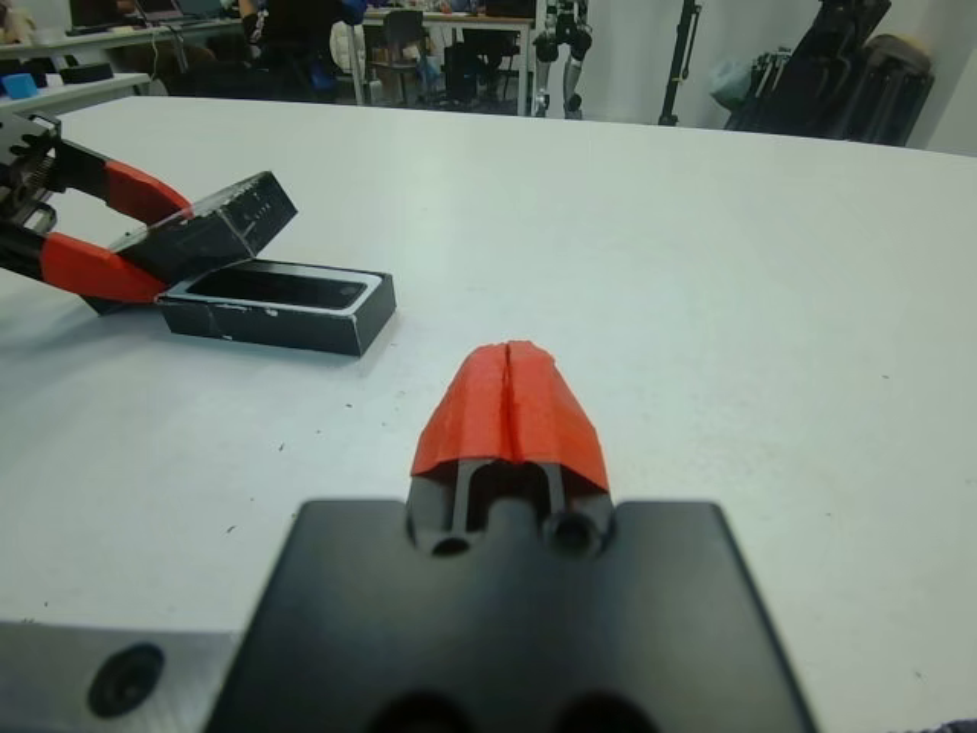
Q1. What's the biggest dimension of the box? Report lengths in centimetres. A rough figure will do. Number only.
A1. 11

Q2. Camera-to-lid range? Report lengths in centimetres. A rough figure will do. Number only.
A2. 22

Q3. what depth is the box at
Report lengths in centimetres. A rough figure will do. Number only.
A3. 22

